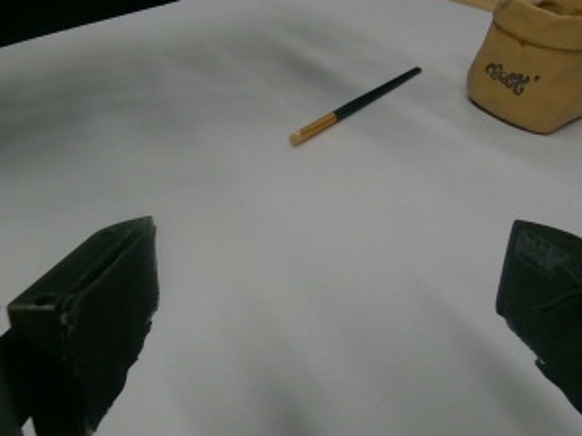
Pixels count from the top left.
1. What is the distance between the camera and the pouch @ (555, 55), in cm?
Estimated at 25.3 cm.
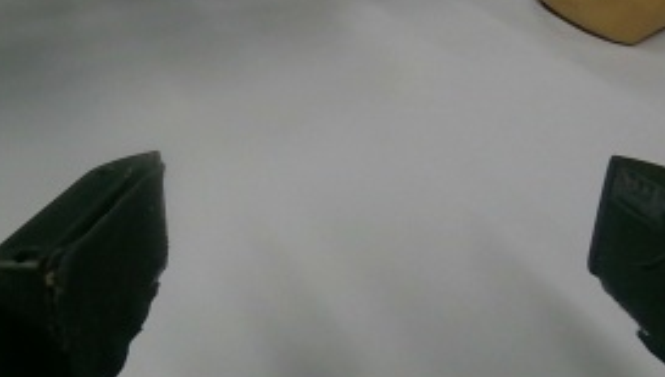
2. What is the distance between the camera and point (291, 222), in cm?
Estimated at 21.5 cm.
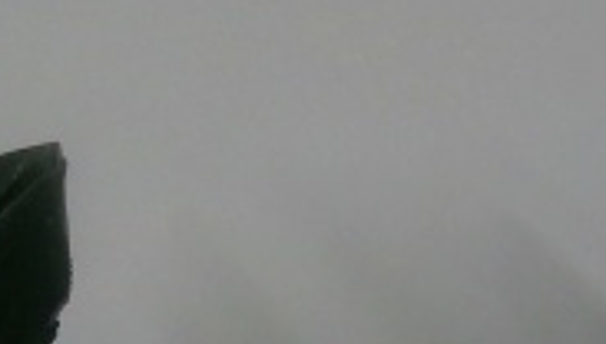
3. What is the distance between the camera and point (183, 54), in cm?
Estimated at 25.7 cm.
